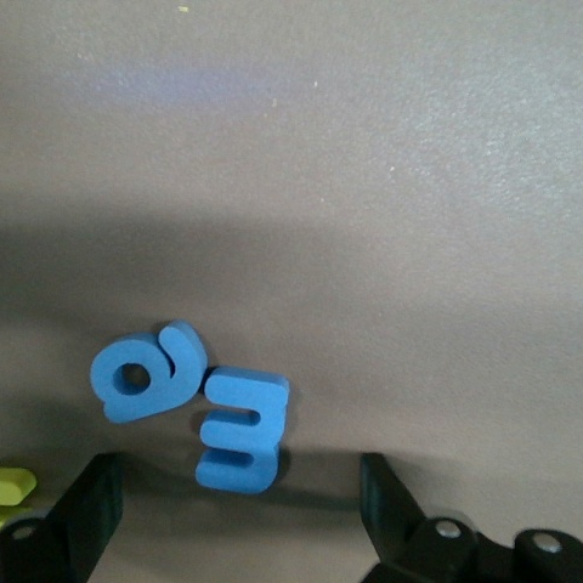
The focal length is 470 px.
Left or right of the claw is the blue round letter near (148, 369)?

left

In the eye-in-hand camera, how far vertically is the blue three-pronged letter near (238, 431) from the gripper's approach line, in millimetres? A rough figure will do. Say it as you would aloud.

twenty-three millimetres up

